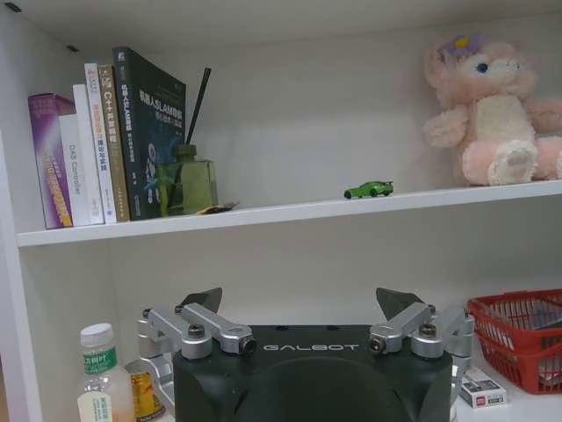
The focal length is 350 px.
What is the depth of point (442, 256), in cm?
70.4
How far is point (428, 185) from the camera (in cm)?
69.6
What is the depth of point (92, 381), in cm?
45.8
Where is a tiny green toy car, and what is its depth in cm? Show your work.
Location: (373, 188)
Edge pixels: (345, 190), (392, 187)
Size in pixels = √((392 - 345)² + (190 - 187)²) = 47 px
True size ≈ 7.5 cm
Depth = focal length · true size / size in pixels = 350 · 7.5 / 47 = 55.9 cm
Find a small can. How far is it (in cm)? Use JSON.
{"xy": [149, 409], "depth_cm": 57.4}
